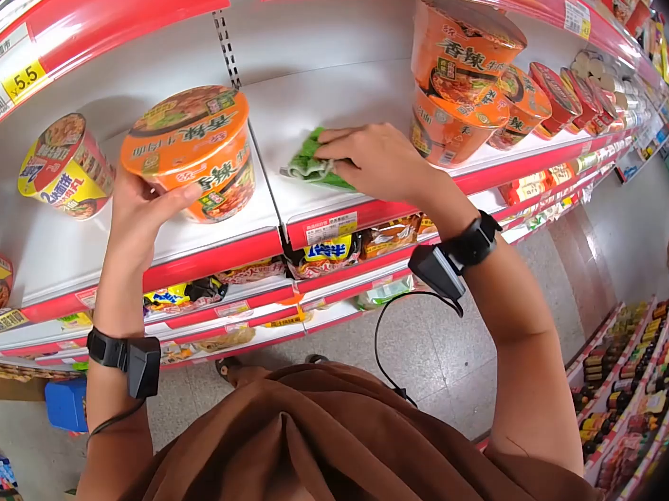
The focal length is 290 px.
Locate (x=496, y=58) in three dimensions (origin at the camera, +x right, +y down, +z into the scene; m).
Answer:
(0.176, -0.183, 0.212)

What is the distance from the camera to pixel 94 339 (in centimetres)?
20.9

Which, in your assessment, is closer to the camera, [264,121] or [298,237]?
[298,237]

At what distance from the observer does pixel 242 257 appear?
332 mm

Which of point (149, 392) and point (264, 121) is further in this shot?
point (264, 121)

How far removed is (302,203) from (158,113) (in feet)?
0.64

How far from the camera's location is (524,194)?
70.6 cm

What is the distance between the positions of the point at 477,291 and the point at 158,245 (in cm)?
37.9

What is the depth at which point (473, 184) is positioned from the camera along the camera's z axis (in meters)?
0.41

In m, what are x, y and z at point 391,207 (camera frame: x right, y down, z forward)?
(0.076, -0.055, 0.372)

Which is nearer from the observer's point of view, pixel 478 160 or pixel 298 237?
pixel 298 237

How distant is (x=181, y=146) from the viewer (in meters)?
0.21

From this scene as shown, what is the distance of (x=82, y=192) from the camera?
267 millimetres

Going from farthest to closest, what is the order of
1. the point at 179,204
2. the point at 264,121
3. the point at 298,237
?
the point at 264,121
the point at 298,237
the point at 179,204

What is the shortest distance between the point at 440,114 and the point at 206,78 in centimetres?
35.7

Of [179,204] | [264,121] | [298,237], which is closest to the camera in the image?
[179,204]

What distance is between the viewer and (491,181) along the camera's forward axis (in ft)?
1.36

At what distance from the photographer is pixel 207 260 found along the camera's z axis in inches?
12.56

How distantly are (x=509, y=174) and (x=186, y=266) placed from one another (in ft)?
1.65

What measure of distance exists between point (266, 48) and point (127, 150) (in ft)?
0.96

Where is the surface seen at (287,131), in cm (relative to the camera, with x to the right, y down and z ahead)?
(-6.1, -16.6, 38.0)

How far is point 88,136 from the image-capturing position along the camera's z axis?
0.27 m

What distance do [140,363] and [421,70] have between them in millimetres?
431
